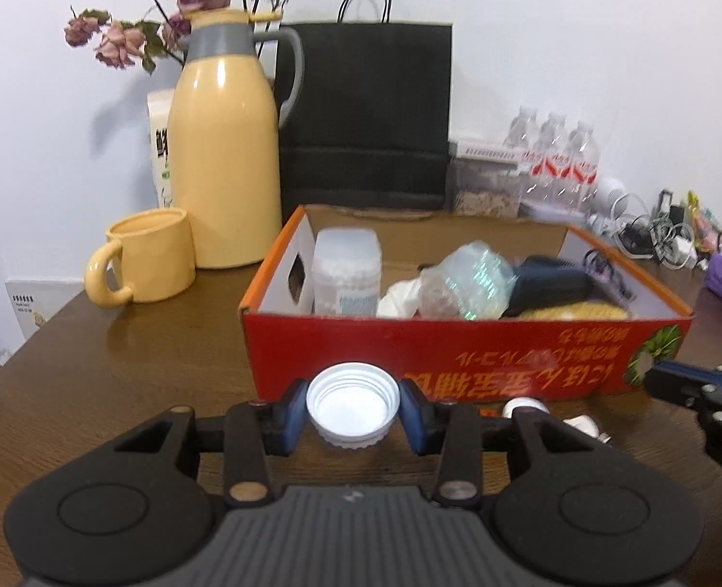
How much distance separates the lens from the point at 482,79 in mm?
520

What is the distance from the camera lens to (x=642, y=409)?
200 mm

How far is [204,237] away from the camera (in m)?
0.375

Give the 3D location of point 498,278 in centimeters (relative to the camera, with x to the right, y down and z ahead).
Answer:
(9.2, -1.0, 22.7)

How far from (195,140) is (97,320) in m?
0.214

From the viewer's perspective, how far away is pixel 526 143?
53.8cm

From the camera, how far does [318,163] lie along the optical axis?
0.491 m

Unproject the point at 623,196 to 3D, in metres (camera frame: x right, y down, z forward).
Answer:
(0.495, -0.184, 0.526)

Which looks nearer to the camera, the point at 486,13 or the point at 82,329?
the point at 82,329

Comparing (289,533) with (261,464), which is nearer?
(289,533)

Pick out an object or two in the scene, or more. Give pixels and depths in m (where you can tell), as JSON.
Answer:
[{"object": "yellow flask", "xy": [223, 160], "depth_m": 0.348}, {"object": "large white cap", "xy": [353, 407], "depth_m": 0.133}, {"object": "brown table", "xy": [117, 363], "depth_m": 0.237}, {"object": "red box", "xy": [453, 357], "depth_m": 0.190}, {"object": "yellow mug", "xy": [150, 255], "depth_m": 0.306}, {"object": "clear jar", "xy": [345, 276]}]

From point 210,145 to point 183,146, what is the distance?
0.034m

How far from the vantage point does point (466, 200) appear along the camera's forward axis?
496 millimetres

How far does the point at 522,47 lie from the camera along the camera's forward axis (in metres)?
0.482

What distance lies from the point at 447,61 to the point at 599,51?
385mm

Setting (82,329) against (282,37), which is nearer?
(82,329)

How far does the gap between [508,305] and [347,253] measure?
0.118 m

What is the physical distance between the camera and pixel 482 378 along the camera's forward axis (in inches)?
7.83
